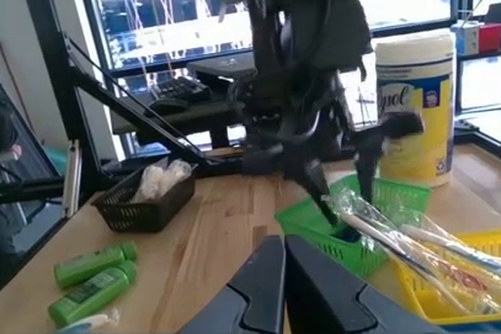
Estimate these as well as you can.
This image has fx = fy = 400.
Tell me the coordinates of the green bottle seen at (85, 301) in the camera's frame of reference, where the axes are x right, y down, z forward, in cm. (-17.2, 12.6, 41.6)
